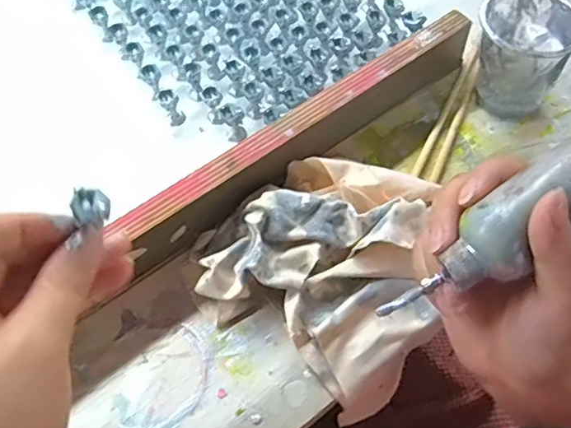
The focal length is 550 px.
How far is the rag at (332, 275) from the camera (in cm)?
33.1
